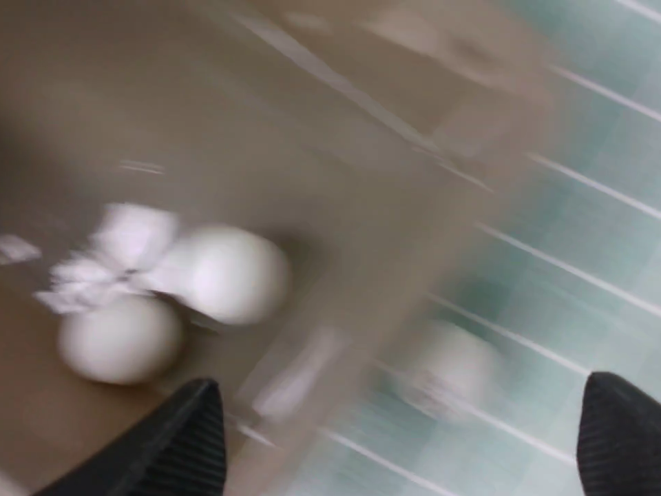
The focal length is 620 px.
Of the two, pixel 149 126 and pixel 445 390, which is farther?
pixel 149 126

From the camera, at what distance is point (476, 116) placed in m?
0.29

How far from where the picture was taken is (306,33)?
30.3 centimetres

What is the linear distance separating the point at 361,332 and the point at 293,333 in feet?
0.11

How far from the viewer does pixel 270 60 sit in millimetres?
306

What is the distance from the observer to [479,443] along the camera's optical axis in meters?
0.28

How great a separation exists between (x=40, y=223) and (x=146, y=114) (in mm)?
76

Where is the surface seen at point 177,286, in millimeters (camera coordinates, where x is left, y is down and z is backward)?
(74, 19, -310)

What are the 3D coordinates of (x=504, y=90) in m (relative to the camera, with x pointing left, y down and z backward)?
(-0.081, -0.073, -0.286)

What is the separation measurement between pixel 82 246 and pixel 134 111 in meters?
0.07

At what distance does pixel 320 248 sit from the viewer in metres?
0.30

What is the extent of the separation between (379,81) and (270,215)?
82mm

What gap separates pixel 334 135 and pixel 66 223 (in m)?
0.14

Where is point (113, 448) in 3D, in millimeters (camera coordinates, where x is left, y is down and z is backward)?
(31, 29, -92)

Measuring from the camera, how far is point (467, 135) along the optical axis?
11.34 inches

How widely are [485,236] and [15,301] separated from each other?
23.3 cm

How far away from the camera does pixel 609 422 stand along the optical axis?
0.329 ft

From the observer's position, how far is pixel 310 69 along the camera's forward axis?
0.988 feet

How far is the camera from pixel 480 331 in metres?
0.29
